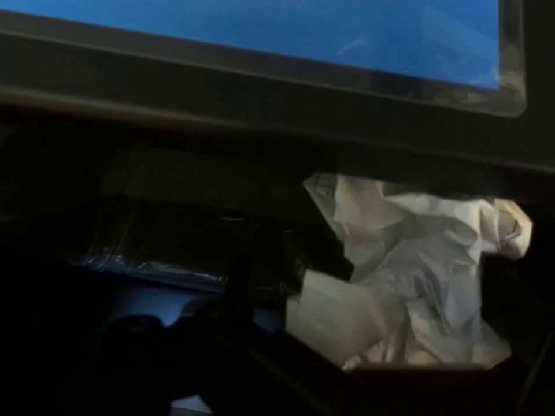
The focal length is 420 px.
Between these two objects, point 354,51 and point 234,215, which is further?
point 234,215

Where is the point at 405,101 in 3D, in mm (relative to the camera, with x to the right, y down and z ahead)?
(33, -27, 108)

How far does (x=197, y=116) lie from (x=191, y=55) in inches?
0.69

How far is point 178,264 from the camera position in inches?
19.47

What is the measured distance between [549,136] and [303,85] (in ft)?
0.21

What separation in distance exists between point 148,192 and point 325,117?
0.44 metres

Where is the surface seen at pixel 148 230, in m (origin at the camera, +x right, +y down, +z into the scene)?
(-0.151, 0.027, 0.501)

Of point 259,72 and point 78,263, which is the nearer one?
point 259,72

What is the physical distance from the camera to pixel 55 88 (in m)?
0.11

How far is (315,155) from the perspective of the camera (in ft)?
0.37

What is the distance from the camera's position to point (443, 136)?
0.347 feet

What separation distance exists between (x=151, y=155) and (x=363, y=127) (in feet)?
1.49

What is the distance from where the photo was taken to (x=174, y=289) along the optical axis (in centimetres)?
51.7

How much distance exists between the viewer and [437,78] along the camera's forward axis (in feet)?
0.36

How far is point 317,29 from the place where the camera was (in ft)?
0.38

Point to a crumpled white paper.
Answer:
(414, 272)

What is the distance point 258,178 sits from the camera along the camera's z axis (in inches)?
20.32
